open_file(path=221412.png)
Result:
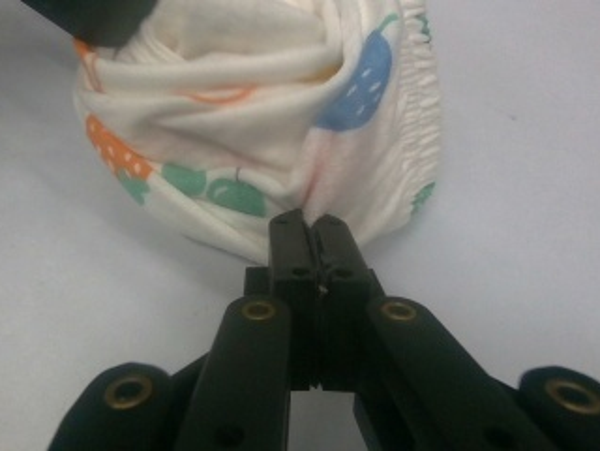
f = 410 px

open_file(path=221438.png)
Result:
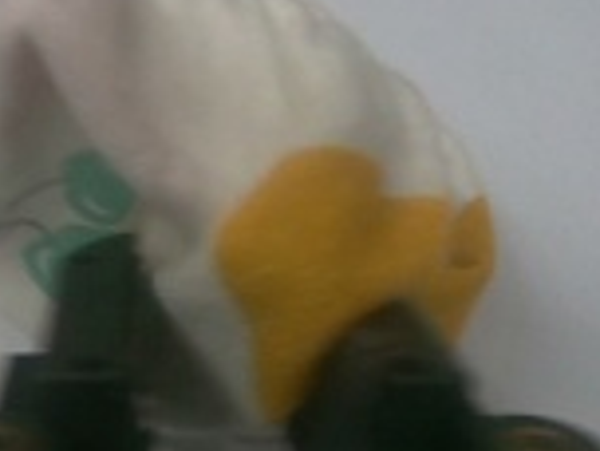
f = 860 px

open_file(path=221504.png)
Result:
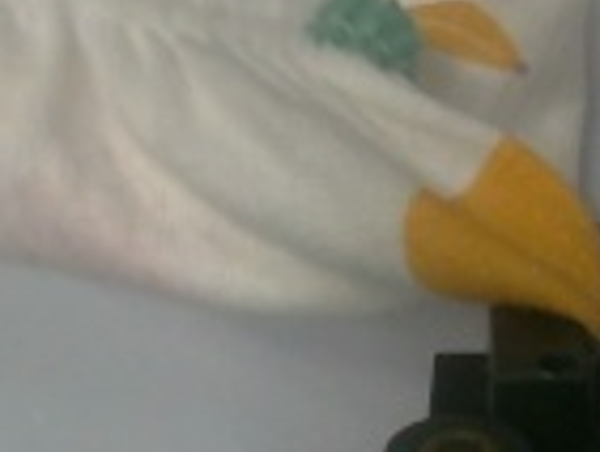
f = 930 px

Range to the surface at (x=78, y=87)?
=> 4.0 inches
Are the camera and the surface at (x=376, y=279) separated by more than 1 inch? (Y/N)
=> Y
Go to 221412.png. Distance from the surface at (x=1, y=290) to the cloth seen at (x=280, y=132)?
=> 3.5 inches
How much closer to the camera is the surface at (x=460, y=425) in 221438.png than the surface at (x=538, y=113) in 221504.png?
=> 1.4 inches
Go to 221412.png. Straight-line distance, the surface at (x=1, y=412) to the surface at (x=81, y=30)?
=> 3.6 inches
